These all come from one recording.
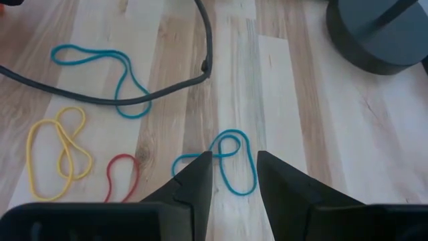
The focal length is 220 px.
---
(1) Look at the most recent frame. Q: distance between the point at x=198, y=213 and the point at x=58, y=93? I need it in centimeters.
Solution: around 21.4 cm
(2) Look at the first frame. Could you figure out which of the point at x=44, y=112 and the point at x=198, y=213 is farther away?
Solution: the point at x=44, y=112
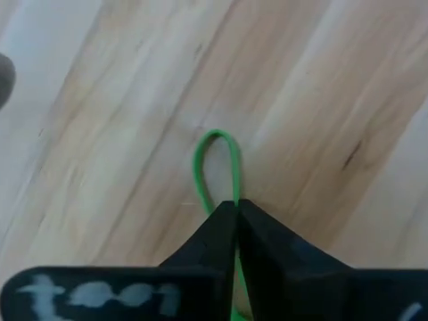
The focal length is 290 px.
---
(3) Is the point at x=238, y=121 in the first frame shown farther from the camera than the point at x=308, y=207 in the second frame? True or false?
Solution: true
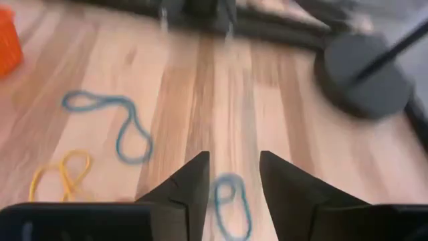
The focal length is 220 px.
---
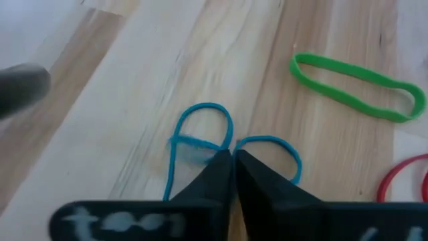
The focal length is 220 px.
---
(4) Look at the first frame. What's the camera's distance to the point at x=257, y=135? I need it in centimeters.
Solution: around 23.3 cm
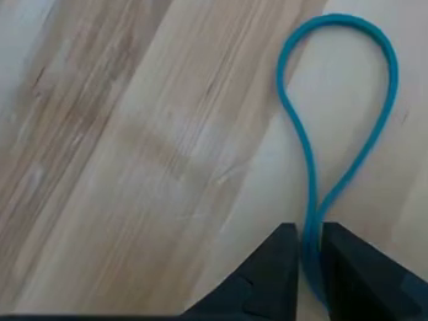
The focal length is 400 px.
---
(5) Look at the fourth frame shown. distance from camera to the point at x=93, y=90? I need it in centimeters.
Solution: around 11.3 cm
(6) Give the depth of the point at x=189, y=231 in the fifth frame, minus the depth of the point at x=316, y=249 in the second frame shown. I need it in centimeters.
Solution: 4.6 cm
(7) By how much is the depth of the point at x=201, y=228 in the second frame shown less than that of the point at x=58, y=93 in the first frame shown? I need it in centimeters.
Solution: 13.1 cm
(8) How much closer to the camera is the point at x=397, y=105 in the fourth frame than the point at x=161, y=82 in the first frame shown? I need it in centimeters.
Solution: 12.5 cm
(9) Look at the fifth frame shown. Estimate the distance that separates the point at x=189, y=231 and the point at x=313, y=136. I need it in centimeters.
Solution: around 4.4 cm
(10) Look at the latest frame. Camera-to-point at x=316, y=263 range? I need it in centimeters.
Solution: around 10.6 cm
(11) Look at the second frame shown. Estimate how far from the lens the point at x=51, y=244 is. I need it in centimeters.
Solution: around 12.7 cm
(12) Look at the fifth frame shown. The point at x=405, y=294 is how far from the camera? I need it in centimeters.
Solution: around 6.2 cm
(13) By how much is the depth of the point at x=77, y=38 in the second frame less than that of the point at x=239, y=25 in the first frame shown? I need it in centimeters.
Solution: 17.5 cm
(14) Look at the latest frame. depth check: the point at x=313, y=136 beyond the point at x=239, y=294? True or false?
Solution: true
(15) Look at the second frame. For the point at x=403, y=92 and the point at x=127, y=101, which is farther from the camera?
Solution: the point at x=127, y=101
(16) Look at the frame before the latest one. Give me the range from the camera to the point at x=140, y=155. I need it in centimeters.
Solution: around 10.2 cm
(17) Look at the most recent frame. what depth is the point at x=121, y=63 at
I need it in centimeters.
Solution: around 12.5 cm
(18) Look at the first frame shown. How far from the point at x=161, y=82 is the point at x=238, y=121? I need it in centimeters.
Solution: around 9.5 cm
